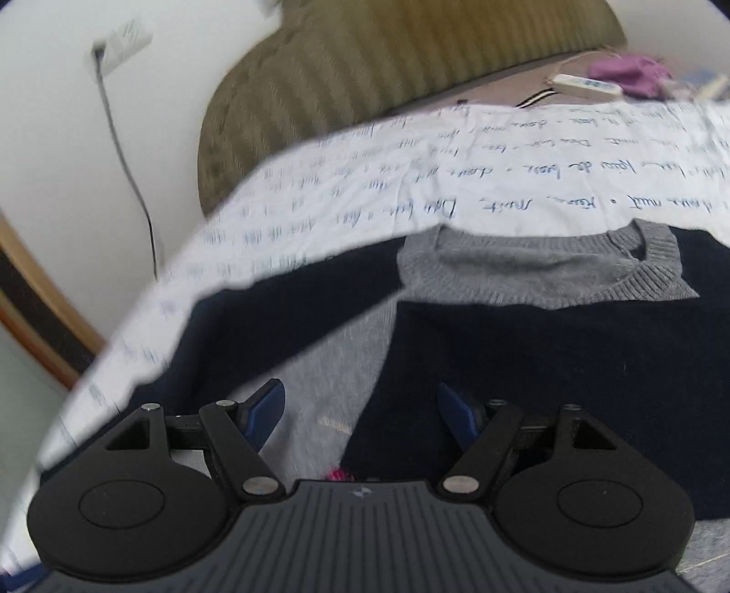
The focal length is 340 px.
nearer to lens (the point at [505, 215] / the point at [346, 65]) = point at [505, 215]
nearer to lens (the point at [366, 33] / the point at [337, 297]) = point at [337, 297]
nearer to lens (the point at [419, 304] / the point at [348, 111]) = point at [419, 304]
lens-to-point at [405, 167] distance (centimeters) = 38.7
